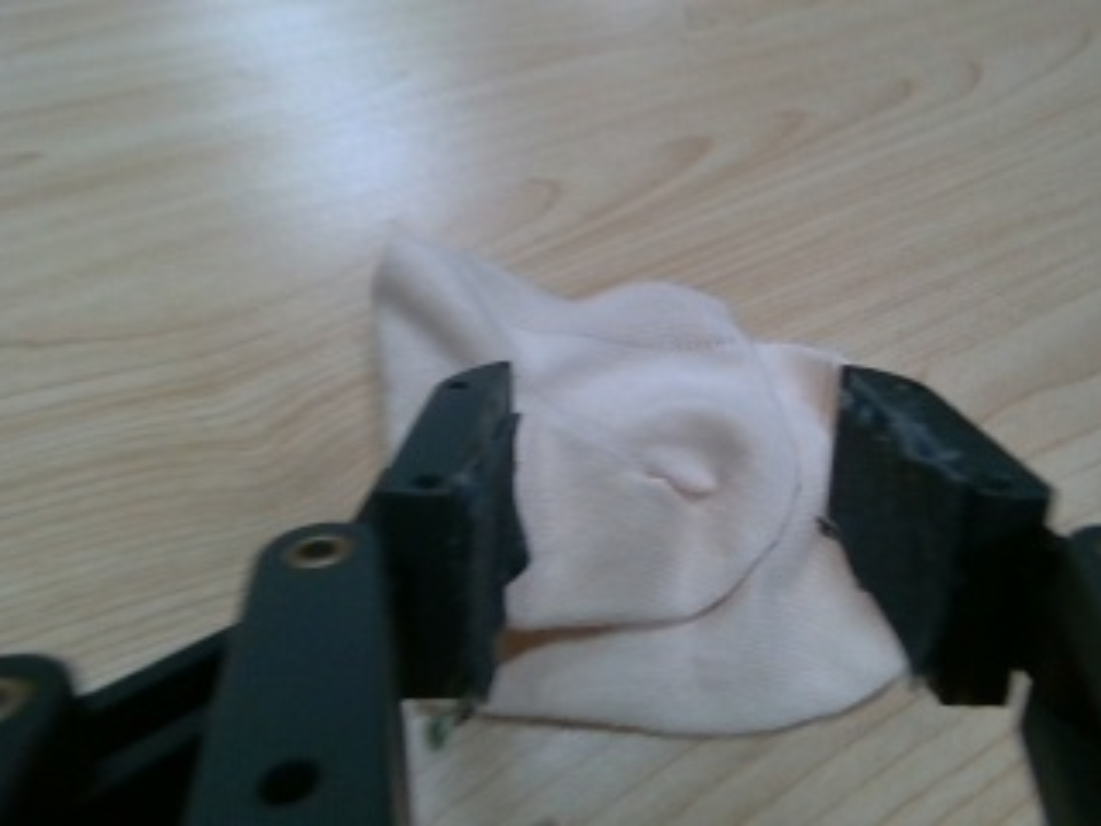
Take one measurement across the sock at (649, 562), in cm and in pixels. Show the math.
True size ≈ 9.1 cm
Edge pixels: (589, 297), (688, 734)
Apparent size = √((688 − 589)² + (734 − 297)²) = 448 px
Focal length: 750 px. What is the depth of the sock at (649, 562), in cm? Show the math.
Distance from the camera = focal length × true size / apparent size = 750 × 9.1 / 448 = 15.2 cm
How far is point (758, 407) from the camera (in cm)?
14.5
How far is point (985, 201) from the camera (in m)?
0.218
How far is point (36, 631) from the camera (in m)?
0.123
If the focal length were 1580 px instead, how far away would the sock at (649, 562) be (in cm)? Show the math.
Distance from the camera = focal length × true size / apparent size = 1580 × 9.1 / 448 = 32.1 cm
